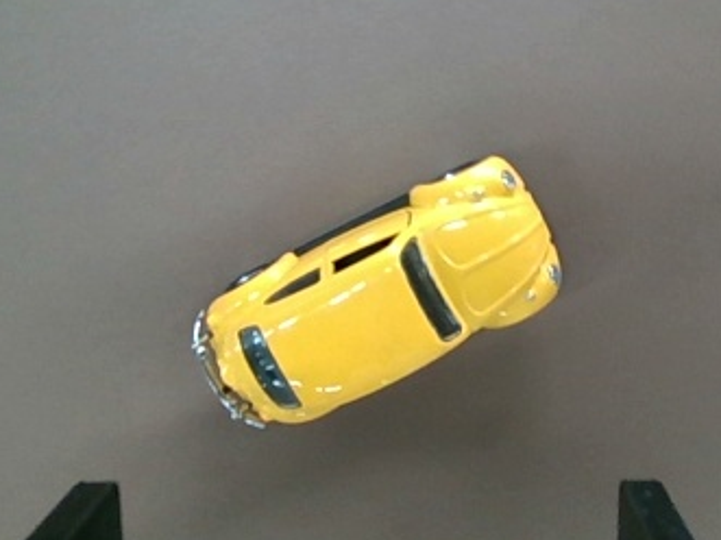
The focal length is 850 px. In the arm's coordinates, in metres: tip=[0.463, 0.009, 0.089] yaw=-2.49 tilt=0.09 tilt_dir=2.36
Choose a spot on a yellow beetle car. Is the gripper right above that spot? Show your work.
Yellow beetle car: at (319, 329)
Going straight down, the gripper lands at: (383, 364)
Offset right in the picture ≈ -0.018 m
Offset up in the picture ≈ 0.010 m
Picture right, in the arm's axes = (cos(yaw), sin(yaw)) = (cos(-2.49), sin(-2.49)) = (-0.795, -0.606)
Picture up, in the arm's axes = (-sin(yaw), cos(yaw)) = (0.606, -0.795)
Move = offset right × picture right + offset up × picture up = -0.018 × (-0.795, -0.606) + 0.010 × (0.606, -0.795) = (0.020, 0.003) m
New position = tip + move = (0.463, 0.009) + (0.020, 0.003) = (0.483, 0.012) m
Distance to move = √(0.020² + 0.003²) = 0.02022 m
Lined up (within 0.02 m)? 0.02022 ≥ 0.02, so no
